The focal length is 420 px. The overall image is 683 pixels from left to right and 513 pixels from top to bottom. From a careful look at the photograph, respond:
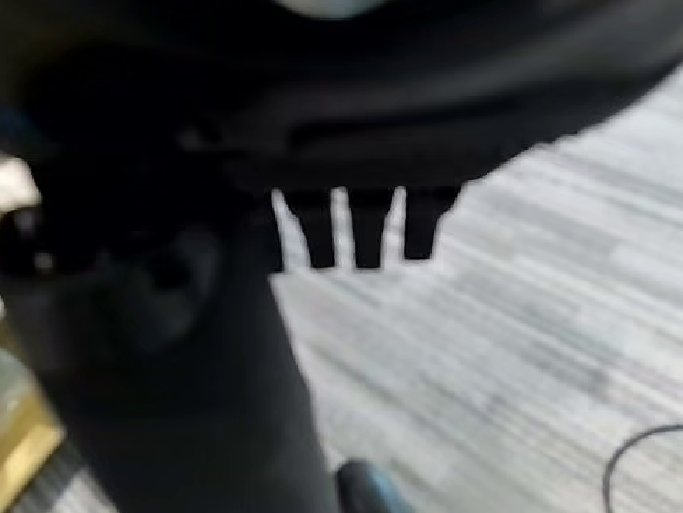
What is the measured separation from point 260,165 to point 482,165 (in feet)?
0.117

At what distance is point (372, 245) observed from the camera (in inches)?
4.96

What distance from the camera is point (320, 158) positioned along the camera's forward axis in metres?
0.064

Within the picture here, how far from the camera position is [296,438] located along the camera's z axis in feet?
0.295

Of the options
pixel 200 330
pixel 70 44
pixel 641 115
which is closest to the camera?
pixel 70 44

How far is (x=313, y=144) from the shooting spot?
0.061m

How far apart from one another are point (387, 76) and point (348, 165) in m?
0.018

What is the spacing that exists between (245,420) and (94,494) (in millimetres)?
655

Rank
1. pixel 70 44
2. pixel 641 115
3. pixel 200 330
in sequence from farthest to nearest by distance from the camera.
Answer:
1. pixel 641 115
2. pixel 200 330
3. pixel 70 44

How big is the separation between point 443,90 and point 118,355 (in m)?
0.060

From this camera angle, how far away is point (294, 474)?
0.090 m

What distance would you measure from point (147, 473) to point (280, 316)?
3.6cm

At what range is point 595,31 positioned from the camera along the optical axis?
0.159ft

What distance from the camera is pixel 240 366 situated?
0.077 metres

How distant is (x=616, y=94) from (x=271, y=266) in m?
0.063

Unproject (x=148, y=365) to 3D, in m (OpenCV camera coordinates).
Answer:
(-0.030, 0.017, 0.067)

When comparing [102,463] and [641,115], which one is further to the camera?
[641,115]

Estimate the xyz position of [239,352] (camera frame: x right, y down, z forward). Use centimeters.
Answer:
(-1.8, 1.7, 7.7)

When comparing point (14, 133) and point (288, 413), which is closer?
point (14, 133)

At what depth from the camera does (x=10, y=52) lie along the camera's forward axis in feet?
0.167

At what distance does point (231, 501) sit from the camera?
0.082 m

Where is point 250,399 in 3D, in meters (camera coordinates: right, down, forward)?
(-0.017, 0.027, 0.080)

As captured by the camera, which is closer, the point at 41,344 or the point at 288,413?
the point at 41,344
